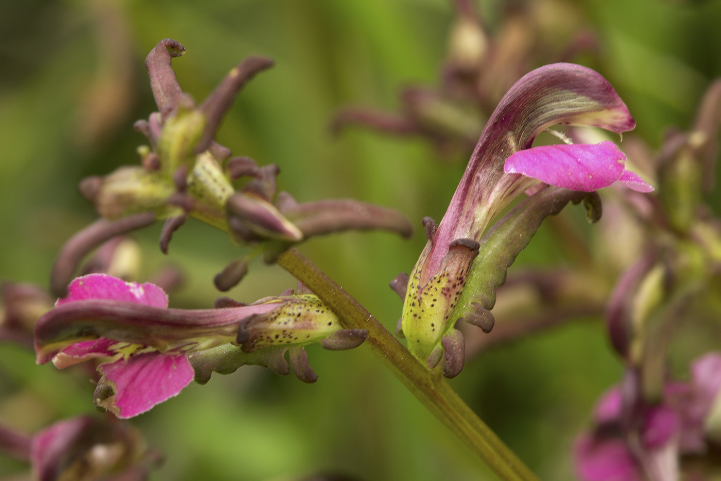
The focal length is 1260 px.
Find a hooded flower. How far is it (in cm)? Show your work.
Position in the image: (165, 337)
Edge pixels: (35, 346), (364, 334)
Span in pixels = √((364 - 35)² + (346 - 334)²) = 329 px
Real span ≈ 1.9 cm
Distance from the camera = focal length · real span / span in pixels = 1260 · 1.9 / 329 = 7.3 cm
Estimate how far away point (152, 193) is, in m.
0.072
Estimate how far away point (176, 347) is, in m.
0.073
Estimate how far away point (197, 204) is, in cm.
7.2
